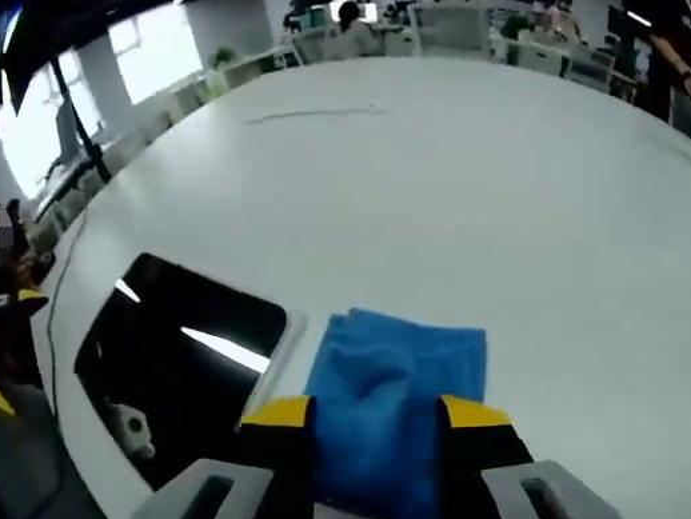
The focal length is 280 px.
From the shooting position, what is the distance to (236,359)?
0.16 meters

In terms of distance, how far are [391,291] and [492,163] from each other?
0.637 feet

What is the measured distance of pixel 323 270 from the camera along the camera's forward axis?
201 millimetres

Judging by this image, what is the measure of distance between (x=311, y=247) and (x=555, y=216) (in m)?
0.21

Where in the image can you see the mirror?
(176, 354)

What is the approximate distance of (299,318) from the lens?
0.582 feet

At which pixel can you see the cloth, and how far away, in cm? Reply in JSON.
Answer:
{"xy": [395, 394], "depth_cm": 11.1}

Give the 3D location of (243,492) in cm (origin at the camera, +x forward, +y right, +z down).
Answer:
(4.4, -2.4, 5.2)

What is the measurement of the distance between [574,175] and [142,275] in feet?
1.58

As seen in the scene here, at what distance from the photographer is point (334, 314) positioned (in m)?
0.17

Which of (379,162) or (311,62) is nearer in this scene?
(379,162)

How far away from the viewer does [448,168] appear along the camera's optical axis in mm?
259

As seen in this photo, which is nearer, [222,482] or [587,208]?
[222,482]

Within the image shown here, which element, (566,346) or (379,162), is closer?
(566,346)

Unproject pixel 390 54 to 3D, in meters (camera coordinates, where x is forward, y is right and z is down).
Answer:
(2.261, 0.412, -2.085)

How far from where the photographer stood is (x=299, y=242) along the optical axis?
22.5 centimetres

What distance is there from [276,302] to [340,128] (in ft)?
0.92

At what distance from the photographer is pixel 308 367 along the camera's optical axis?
0.15 m

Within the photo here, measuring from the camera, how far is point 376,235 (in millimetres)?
214
